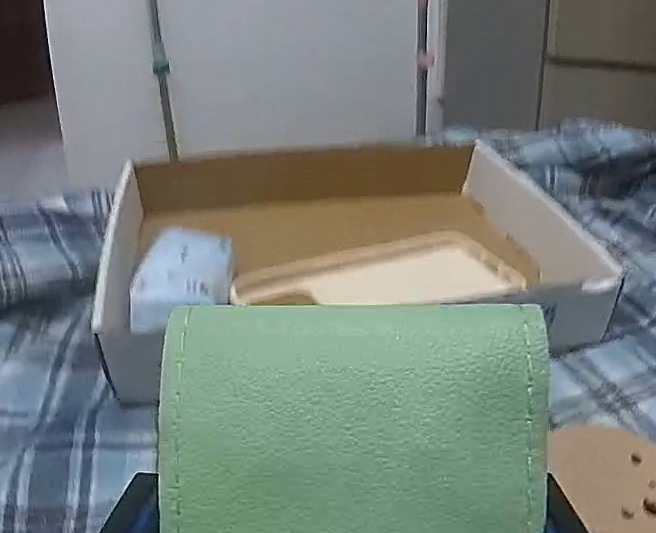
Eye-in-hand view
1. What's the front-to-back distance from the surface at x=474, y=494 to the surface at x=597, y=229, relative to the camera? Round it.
About 12 inches
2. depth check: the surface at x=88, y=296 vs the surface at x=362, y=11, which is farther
The surface at x=362, y=11
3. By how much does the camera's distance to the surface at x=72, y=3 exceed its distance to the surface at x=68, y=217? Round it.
About 33 inches
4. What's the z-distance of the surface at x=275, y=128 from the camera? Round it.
About 58 inches
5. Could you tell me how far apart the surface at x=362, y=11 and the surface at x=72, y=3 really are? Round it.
About 26 inches
